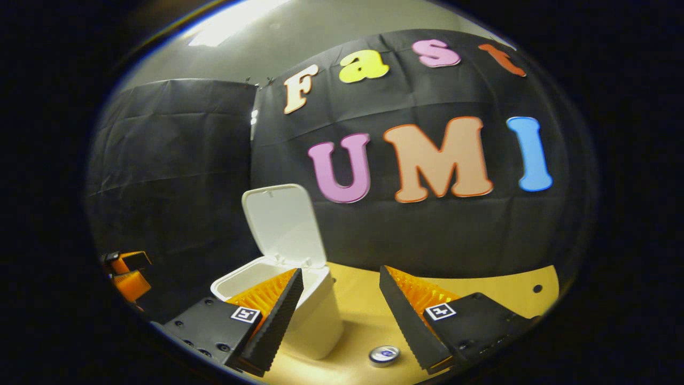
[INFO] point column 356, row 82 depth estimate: 59.1 cm
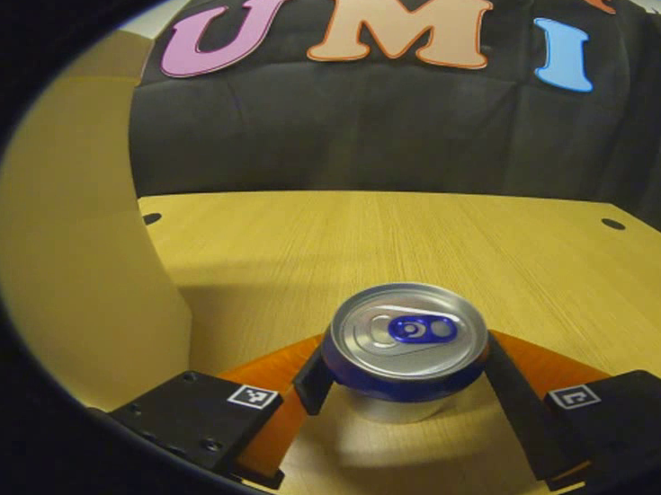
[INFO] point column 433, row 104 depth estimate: 46.2 cm
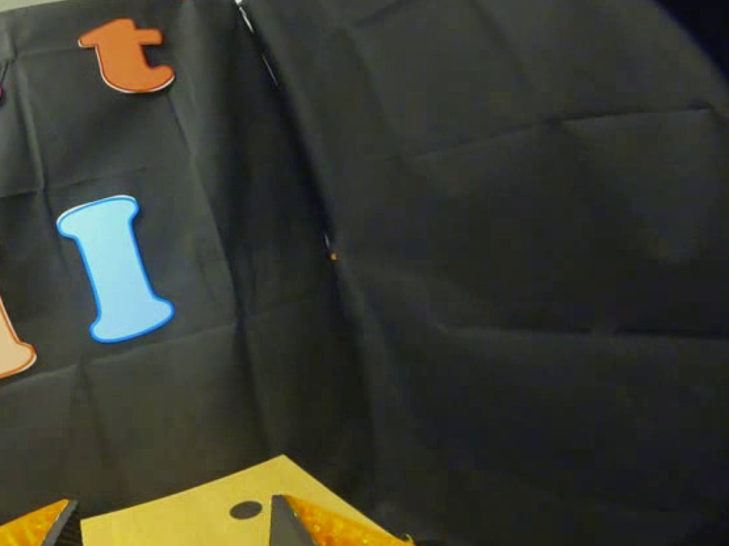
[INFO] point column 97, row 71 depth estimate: 57.3 cm
